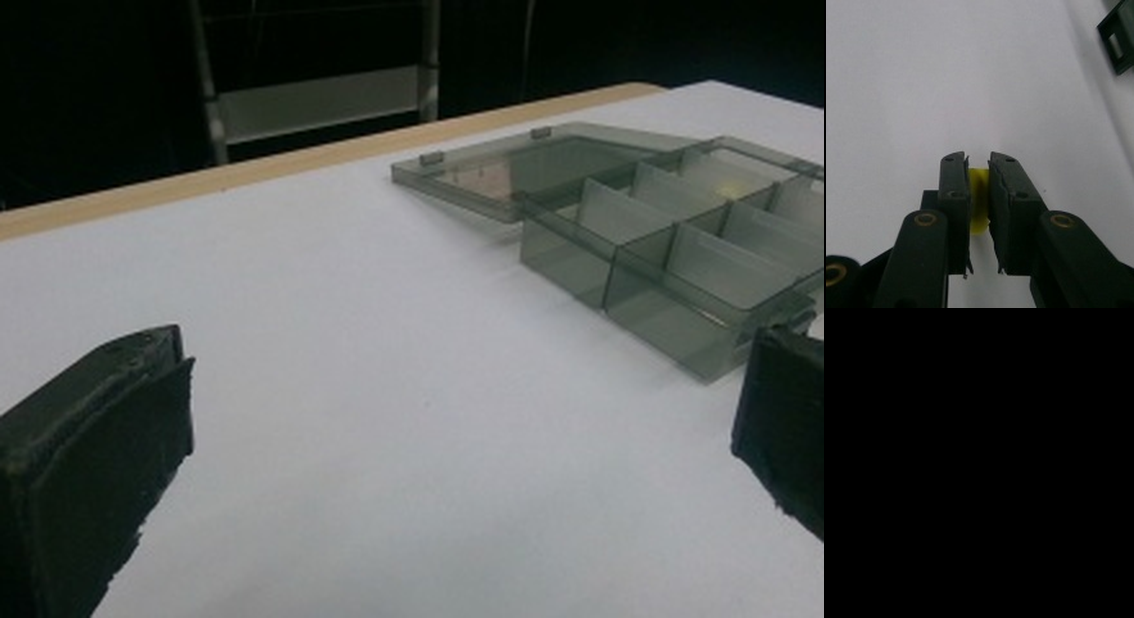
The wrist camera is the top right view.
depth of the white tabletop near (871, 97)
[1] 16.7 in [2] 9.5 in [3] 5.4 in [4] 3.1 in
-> 3
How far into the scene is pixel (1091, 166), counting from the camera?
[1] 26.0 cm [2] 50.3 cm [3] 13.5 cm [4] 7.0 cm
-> 3
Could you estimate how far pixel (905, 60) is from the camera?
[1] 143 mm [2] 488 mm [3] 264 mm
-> 1
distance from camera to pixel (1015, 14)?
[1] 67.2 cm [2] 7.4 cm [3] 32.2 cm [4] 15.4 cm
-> 4
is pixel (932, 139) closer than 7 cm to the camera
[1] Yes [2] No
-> 2
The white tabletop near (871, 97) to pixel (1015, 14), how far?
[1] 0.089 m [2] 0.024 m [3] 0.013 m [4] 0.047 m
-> 1
